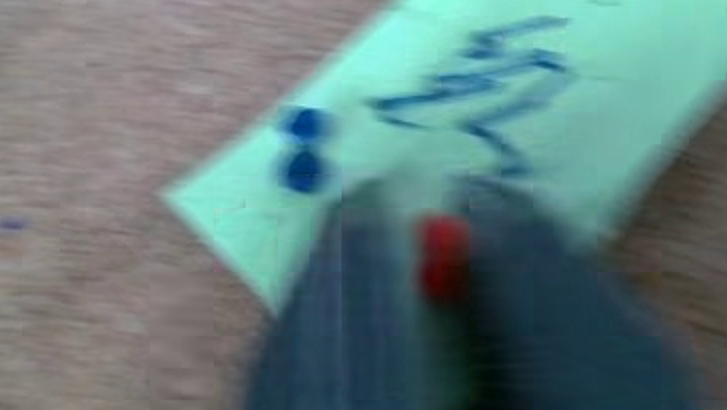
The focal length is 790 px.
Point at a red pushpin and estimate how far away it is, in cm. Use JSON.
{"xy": [444, 259], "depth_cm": 9.0}
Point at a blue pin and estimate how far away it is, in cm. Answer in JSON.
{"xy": [304, 151], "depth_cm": 11.6}
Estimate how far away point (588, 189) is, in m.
0.102
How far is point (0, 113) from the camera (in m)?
0.136
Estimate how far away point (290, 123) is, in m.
0.120
